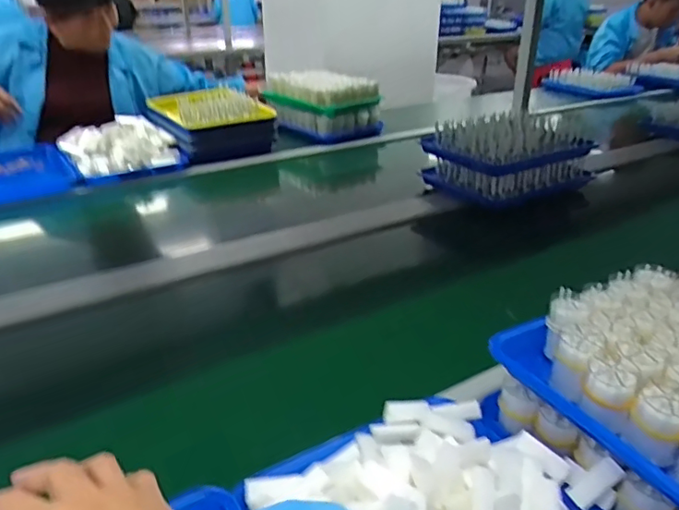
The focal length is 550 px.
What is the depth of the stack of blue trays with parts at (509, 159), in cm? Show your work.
Endpoints: (421, 145), (596, 145)
True span ≈ 38.2 cm
Apparent span = 596 - 421 = 175 px
Depth = focal length × true span / apparent span = 550 × 38.2 / 175 = 120.1 cm
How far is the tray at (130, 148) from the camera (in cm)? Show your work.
Endpoints: (63, 154), (175, 138)
True span ≈ 26.7 cm
Apparent span = √((175 - 63)² + (154 - 138)²) = 113 px
Depth = focal length × true span / apparent span = 550 × 26.7 / 113 = 130.0 cm
